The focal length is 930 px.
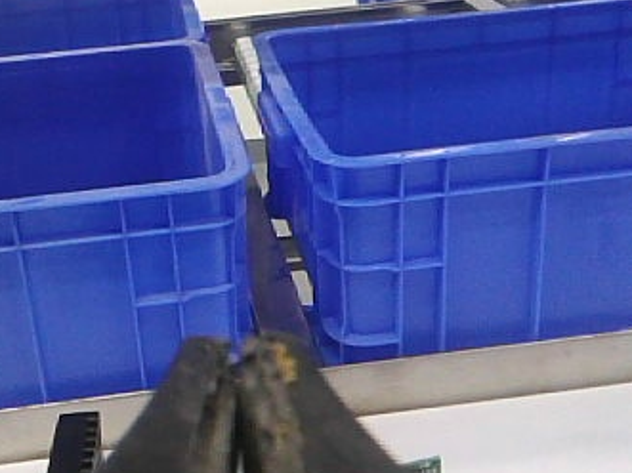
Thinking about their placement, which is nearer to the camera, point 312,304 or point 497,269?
point 497,269

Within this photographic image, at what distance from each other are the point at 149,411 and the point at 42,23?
42.21 inches

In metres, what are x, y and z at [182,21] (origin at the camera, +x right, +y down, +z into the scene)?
(-0.149, -0.240, 1.027)

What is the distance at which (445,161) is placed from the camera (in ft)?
1.910

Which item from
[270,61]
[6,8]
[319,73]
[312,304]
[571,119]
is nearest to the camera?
[312,304]

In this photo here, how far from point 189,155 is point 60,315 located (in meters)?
0.304

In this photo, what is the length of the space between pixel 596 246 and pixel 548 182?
65mm

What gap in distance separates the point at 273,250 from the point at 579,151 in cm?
27.2

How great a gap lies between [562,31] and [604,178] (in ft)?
1.065

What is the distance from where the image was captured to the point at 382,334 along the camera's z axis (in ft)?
2.091

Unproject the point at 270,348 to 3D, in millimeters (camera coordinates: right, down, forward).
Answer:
(-6, 14, 117)

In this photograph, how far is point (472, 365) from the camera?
2.123 feet

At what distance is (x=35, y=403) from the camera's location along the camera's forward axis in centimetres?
60.9

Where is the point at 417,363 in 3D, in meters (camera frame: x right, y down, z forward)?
(0.067, 0.084, 0.639)

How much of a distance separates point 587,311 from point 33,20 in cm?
74.1

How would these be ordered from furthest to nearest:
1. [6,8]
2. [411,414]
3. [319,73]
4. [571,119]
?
[6,8]
[571,119]
[319,73]
[411,414]

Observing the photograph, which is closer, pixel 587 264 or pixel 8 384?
pixel 8 384

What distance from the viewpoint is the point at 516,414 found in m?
0.636

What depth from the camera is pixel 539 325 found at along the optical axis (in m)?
0.659

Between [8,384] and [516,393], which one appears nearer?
[8,384]

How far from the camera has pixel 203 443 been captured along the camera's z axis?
0.096 meters

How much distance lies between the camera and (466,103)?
90.4cm

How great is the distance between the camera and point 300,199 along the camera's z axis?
2.263 ft
